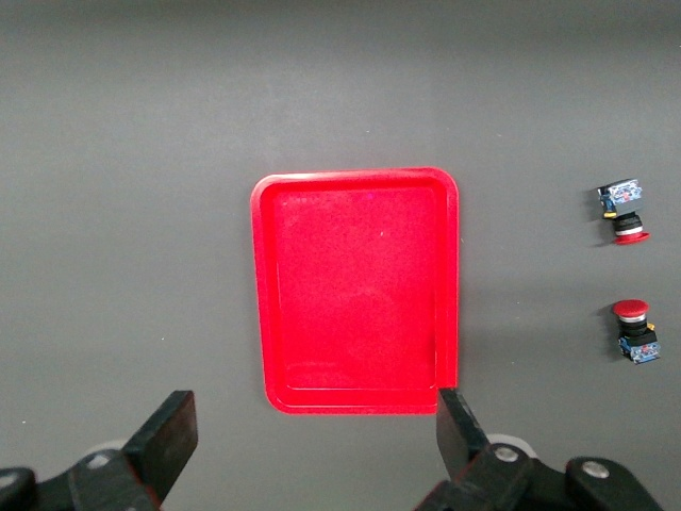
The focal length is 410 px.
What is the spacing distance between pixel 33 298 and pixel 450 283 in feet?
1.994

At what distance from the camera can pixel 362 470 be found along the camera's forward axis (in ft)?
2.017

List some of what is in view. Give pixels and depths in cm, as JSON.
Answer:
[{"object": "buttons", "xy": [634, 330], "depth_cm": 52.8}, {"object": "red tray", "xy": [355, 286], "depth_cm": 56.9}]

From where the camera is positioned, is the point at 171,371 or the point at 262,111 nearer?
the point at 262,111

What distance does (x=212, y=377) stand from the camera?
0.609 m

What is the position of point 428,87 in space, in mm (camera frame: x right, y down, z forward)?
(107, -218, 521)

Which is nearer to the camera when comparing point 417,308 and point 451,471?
point 451,471

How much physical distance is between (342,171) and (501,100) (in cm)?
22.0

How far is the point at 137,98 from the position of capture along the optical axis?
0.550 m

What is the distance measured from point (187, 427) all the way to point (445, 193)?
17.48 inches

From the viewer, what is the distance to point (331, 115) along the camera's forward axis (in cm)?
53.5

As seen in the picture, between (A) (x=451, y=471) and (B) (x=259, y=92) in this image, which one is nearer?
(A) (x=451, y=471)

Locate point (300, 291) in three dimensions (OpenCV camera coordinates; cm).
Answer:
(-6.0, 4.3, 57.6)

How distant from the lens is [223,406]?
61.5 cm

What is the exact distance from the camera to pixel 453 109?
20.58 inches

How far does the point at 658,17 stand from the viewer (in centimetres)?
48.9

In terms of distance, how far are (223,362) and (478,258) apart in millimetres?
390

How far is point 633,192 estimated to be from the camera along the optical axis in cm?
50.4
